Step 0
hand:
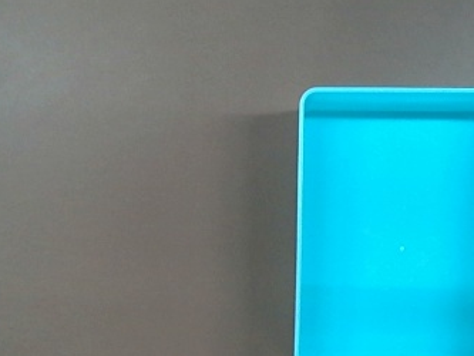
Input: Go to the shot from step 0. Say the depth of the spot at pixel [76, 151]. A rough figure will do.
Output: Approx. 60 centimetres
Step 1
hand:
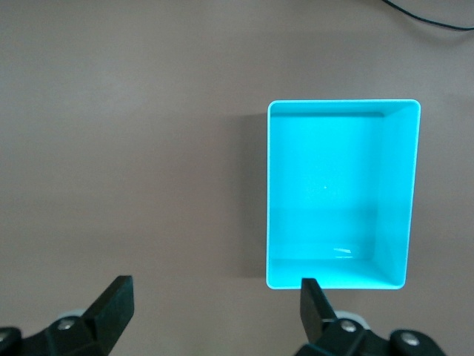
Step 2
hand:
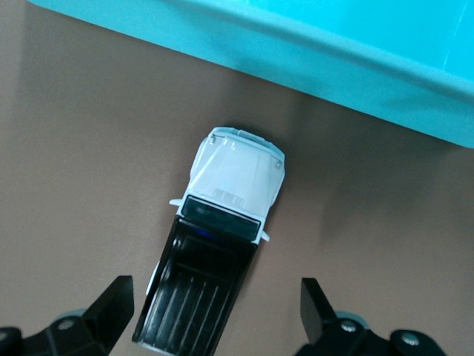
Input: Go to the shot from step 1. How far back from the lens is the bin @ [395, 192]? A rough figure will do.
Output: Approx. 52 centimetres
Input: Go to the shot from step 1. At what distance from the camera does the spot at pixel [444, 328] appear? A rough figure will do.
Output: Approx. 60 centimetres
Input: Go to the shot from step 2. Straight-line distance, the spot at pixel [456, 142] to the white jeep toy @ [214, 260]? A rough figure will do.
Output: Approx. 15 centimetres
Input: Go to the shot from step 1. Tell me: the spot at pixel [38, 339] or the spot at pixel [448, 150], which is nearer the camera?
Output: The spot at pixel [38, 339]
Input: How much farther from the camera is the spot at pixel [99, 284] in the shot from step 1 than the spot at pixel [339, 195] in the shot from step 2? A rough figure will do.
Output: 43 centimetres
